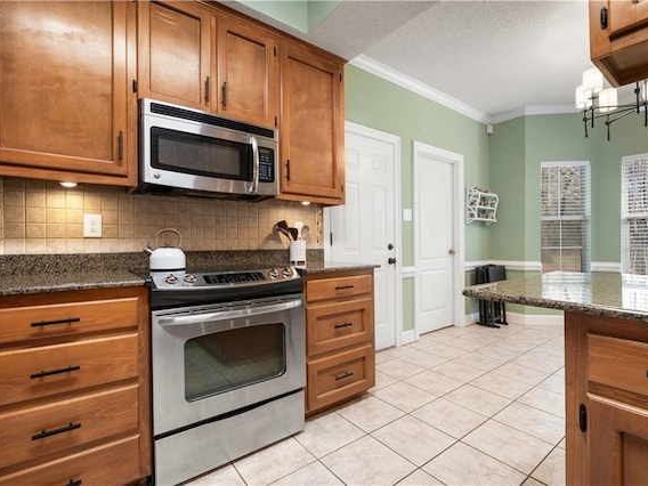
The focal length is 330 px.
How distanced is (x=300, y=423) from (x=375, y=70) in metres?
3.11

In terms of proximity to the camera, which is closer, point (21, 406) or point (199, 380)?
point (21, 406)

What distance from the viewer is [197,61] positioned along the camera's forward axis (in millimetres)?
1852

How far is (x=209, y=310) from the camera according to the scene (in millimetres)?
1540

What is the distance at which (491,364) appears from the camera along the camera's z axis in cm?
291

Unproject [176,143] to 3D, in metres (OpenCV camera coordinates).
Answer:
(-0.77, -0.52, 1.73)

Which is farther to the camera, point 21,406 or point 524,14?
point 524,14

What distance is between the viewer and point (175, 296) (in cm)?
146

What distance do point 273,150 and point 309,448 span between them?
1716mm

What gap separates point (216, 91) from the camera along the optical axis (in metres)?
1.92

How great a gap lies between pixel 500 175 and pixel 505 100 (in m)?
0.97

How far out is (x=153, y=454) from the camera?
145 centimetres

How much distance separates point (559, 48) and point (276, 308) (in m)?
3.42

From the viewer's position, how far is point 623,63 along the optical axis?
3.78ft

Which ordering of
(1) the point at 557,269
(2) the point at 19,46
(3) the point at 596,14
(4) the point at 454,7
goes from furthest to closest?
(1) the point at 557,269 → (4) the point at 454,7 → (2) the point at 19,46 → (3) the point at 596,14

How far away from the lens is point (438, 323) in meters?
4.02

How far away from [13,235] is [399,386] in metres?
2.53

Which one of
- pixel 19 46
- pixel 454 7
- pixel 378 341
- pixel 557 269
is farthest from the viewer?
pixel 557 269

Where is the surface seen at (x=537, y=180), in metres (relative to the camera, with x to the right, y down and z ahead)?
(2.84, -0.82, 4.35)

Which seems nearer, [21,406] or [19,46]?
[21,406]

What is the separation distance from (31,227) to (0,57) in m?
0.76

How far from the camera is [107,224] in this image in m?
1.86

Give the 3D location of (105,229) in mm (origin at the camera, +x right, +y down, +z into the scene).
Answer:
(-1218, -73, 1851)
